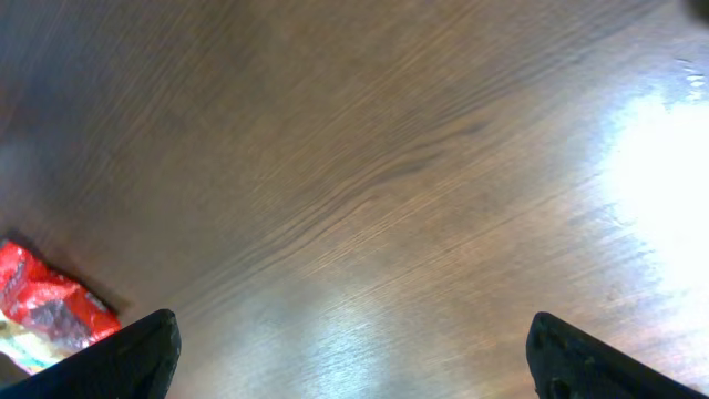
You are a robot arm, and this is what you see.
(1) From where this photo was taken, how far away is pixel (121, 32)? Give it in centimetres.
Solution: 28.7 centimetres
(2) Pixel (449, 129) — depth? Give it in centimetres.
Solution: 26.1 centimetres
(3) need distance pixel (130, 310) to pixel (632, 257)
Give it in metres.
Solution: 0.518 metres
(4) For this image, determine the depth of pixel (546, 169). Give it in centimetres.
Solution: 25.8 centimetres
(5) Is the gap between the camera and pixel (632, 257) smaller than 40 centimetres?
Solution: yes
